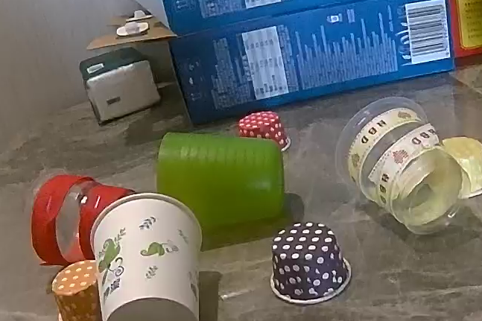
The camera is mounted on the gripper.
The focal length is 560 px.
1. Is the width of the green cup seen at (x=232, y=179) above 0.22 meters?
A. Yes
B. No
B
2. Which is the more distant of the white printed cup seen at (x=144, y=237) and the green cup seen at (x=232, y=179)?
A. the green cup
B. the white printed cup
A
